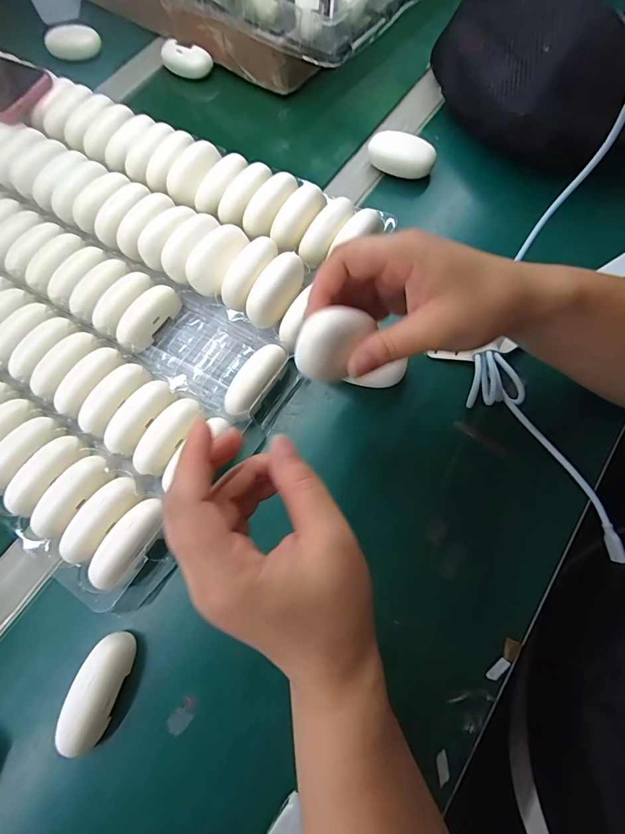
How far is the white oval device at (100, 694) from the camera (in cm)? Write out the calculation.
Edge pixels: (121, 631), (68, 758)
Actual span ≈ 8.9 cm
Span in pixels = √((121 - 68)² + (758 - 631)²) = 138 px
Focal length ≈ 410 px
Depth = focal length · actual span / span in pixels = 410 · 8.9 / 138 = 26.4 cm
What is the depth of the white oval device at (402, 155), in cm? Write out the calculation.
Edge pixels: (367, 155), (436, 155)
Actual span ≈ 7.1 cm
Span in pixels = 436 - 367 = 69 px
Depth = focal length · actual span / span in pixels = 410 · 7.1 / 69 = 42.2 cm
